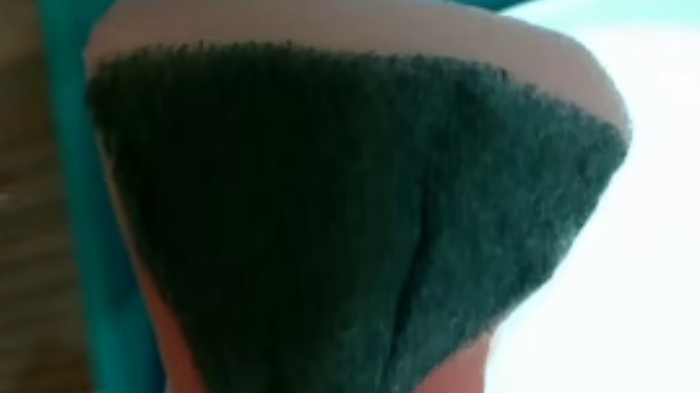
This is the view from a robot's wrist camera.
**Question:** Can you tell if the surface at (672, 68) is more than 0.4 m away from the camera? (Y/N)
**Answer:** N

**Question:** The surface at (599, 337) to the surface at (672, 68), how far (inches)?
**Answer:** 2.2

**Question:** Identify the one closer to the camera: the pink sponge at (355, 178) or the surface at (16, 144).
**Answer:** pink sponge at (355, 178)

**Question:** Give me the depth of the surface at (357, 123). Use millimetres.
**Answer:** 90

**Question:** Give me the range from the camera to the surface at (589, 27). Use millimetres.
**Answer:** 162

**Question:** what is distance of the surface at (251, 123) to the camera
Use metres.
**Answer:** 0.091

